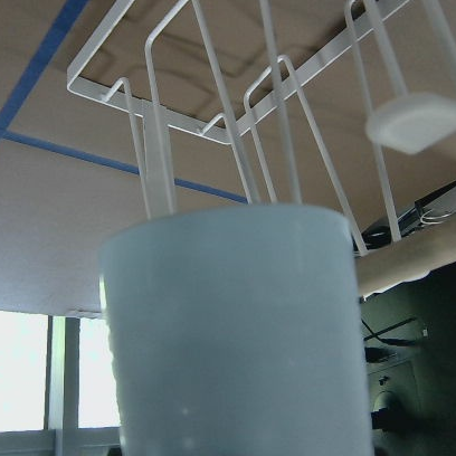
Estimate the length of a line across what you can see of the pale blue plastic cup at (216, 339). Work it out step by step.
True size ≈ 6.0 cm
Edges: (111, 350), (360, 325)
Size in the image = √((360 - 111)² + (350 - 325)²) = 250 px
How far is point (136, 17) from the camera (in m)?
0.289
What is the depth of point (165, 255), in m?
0.114
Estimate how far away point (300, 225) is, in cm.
11.6
